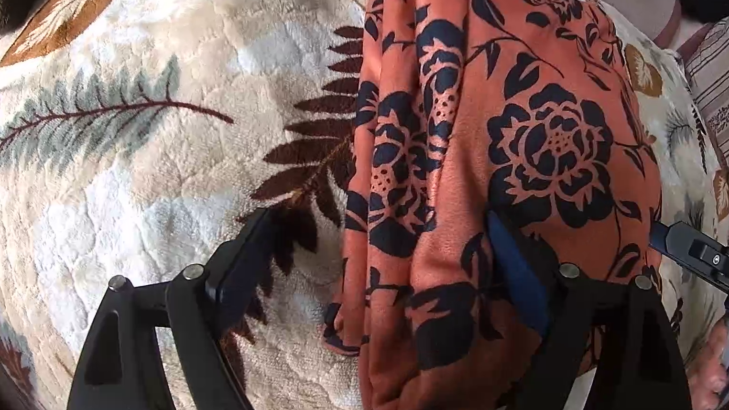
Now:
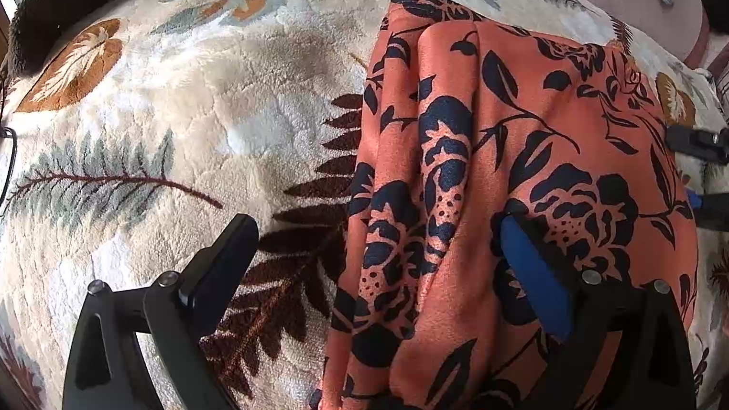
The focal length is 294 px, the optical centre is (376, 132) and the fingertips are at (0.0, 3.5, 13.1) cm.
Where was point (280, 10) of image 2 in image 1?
out of view
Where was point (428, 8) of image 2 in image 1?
out of view
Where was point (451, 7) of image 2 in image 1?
out of view
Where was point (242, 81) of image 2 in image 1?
[251, 8]
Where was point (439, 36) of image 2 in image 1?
out of view
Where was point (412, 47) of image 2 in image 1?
out of view
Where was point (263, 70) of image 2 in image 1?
out of view
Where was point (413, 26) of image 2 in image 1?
out of view
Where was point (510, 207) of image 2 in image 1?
[509, 112]
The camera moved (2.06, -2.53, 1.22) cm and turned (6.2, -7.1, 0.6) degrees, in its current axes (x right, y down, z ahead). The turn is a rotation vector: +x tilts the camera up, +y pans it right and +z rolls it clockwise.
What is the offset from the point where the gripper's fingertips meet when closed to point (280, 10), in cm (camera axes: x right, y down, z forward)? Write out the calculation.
Same point in image 1: out of view, so can't triangulate
Estimated depth ≈ 18.9 cm
Right of the camera ≈ -6.9 cm
Down from the camera ≈ -8.8 cm
From the fingertips = (right, down, depth) − fingertips = (-6.9, -8.8, 18.9) − (0.0, 3.5, 13.1) = (-6.9, -12.3, 5.8) cm
Would closing now pinch that exact spot? no
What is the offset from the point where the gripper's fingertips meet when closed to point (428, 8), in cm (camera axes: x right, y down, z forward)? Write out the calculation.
Same point in image 1: out of view, so can't triangulate
Estimated depth ≈ 16.6 cm
Right of the camera ≈ 3.1 cm
Down from the camera ≈ -7.6 cm
From the fingertips = (right, down, depth) − fingertips = (3.1, -7.6, 16.6) − (0.0, 3.5, 13.1) = (3.1, -11.1, 3.5) cm
Would closing now pinch that exact spot? no
